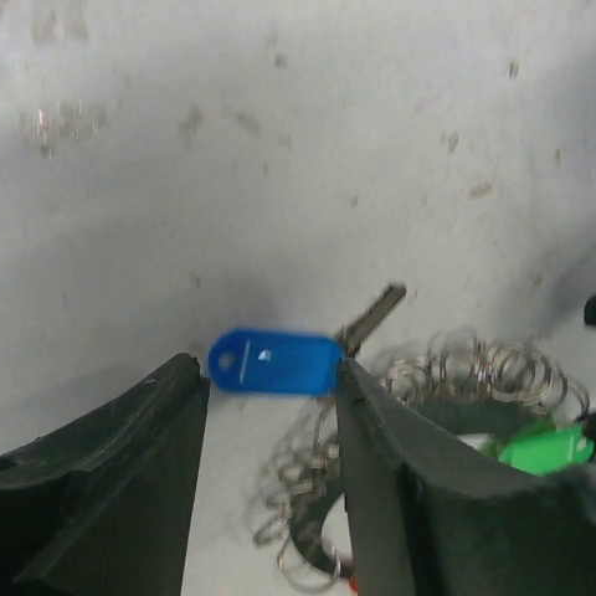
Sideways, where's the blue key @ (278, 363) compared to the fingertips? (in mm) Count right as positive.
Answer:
3
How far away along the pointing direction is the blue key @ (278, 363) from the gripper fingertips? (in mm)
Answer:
16
